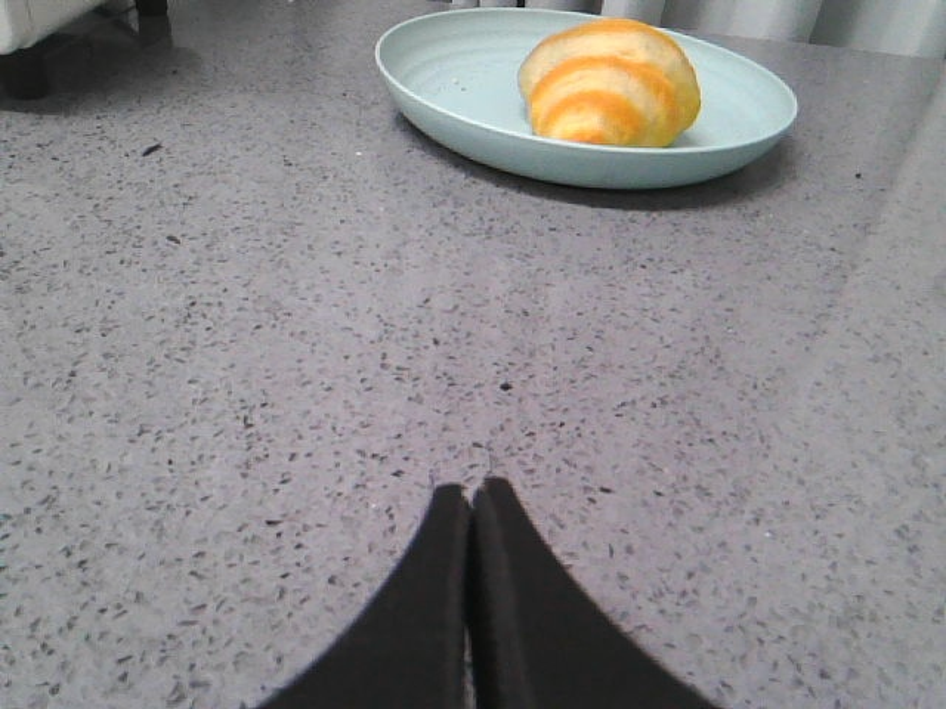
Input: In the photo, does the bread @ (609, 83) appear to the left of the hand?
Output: No.
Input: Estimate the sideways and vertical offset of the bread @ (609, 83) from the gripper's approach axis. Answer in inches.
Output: Right 2.3 in / up 2.5 in.
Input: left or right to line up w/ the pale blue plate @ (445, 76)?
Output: Left.
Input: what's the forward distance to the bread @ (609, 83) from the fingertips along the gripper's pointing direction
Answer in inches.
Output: 9.0 in.
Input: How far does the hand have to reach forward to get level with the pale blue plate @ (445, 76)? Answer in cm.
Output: 32.6 cm.
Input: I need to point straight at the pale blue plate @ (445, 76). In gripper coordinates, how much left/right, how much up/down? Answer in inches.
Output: Left 0.6 in / up 2.6 in.
